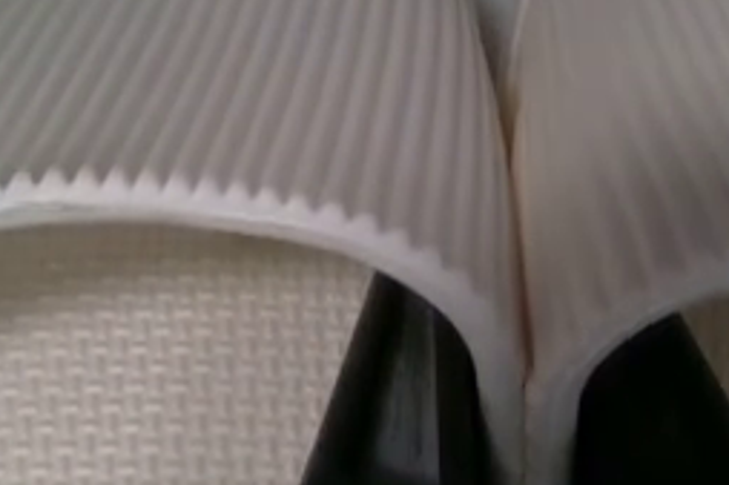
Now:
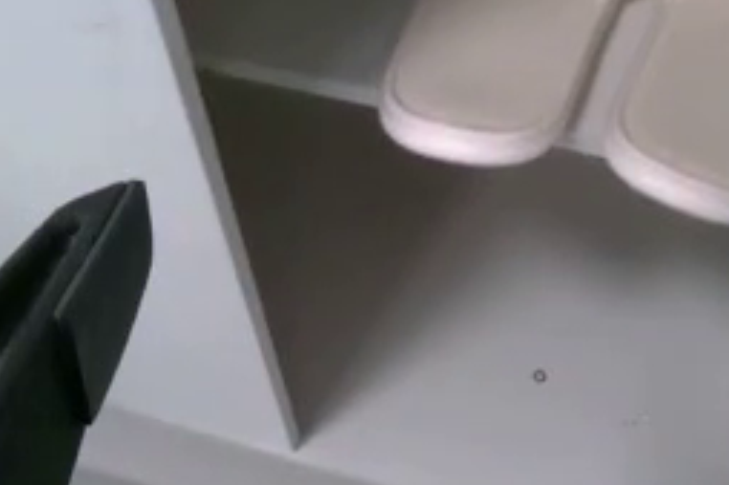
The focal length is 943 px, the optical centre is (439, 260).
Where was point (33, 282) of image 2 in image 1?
on the gripper
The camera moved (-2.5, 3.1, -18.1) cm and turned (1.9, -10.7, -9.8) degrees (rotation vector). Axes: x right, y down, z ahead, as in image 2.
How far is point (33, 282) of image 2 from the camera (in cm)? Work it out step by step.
Match in image 1: it moves with the camera, so can't triangulate
Estimated depth ≈ 10.1 cm
